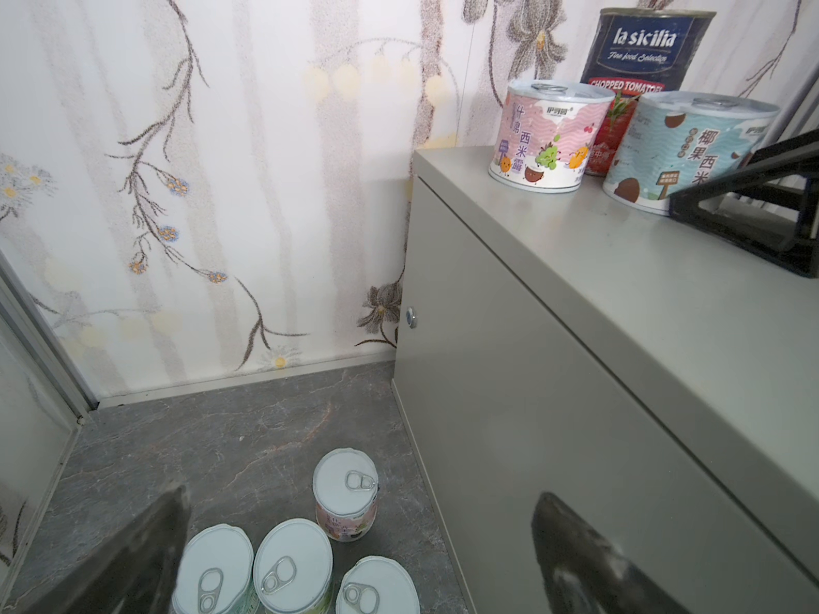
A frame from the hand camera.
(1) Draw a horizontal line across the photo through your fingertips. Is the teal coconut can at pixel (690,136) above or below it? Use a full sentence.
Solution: The teal coconut can at pixel (690,136) appears above the fingertips in the photo.
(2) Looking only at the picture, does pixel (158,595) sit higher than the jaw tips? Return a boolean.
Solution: False.
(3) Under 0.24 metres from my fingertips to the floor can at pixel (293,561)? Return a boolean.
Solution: false
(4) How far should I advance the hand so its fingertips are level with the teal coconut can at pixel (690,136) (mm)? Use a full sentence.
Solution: Moving straight along its axis, the tool tip reaches the level of the teal coconut can at pixel (690,136) after 179 millimetres.
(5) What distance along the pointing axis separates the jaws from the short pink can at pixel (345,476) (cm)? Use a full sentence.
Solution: Along the tool axis, the short pink can at pixel (345,476) sits beyond the tool tip by 21.2 centimetres.
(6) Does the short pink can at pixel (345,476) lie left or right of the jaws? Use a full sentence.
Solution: The side of the gripper that the short pink can at pixel (345,476) is on is the left.
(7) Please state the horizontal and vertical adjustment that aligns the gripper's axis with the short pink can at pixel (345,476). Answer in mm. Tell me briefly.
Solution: Shift 12 millimetres to the left and 253 millimetres down.
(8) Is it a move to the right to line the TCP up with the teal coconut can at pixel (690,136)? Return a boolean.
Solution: true
